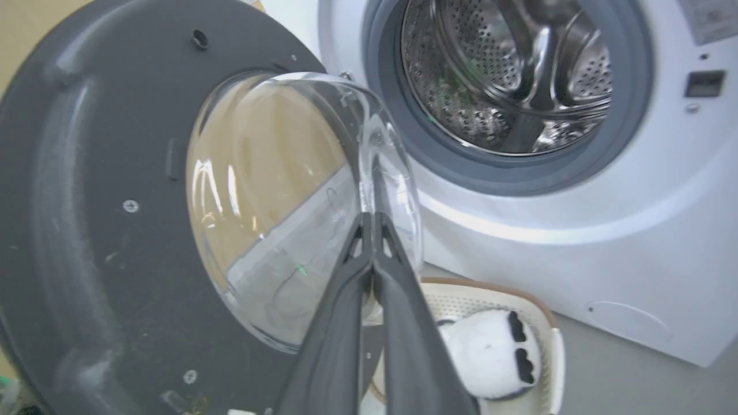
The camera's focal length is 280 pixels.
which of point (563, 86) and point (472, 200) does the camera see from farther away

point (563, 86)

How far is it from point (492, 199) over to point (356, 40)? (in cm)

31.9 cm

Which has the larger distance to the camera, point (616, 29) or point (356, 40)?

point (356, 40)

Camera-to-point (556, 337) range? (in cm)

39.8 cm

